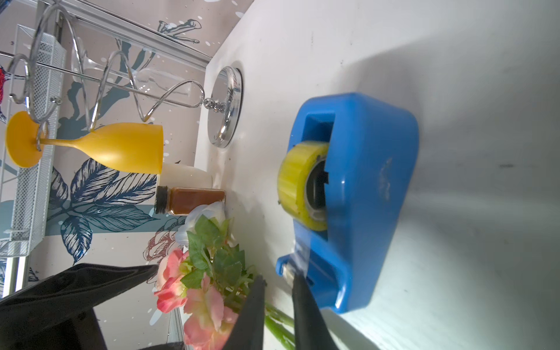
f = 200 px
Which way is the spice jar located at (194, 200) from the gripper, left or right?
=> Left
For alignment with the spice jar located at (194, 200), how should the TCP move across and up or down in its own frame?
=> Left 143 millimetres, then down 96 millimetres
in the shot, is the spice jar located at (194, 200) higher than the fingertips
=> Yes
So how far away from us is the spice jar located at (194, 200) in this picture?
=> Roughly 326 millimetres
